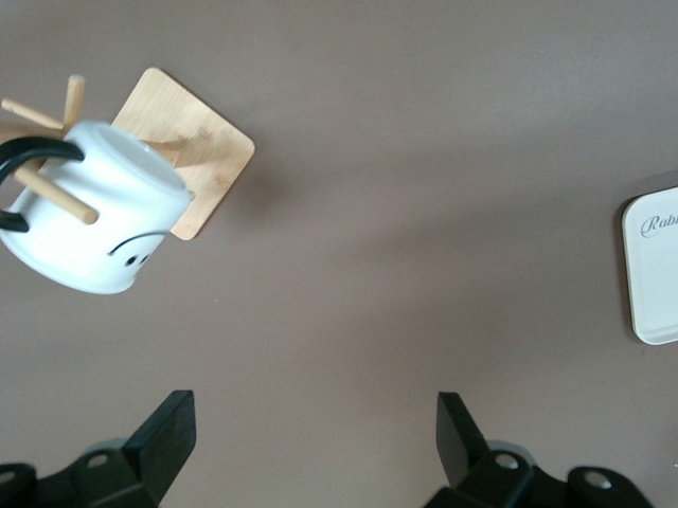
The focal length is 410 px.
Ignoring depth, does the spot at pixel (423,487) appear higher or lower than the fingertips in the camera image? In the camera image, the spot at pixel (423,487) appears lower than the fingertips.
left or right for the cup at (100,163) Left for the cup at (100,163).
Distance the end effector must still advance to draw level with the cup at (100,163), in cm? 8.1cm along the approach axis.
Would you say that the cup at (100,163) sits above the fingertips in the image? Yes.
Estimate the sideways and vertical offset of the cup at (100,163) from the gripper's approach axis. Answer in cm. It's 13.0cm to the left and 11.0cm up.
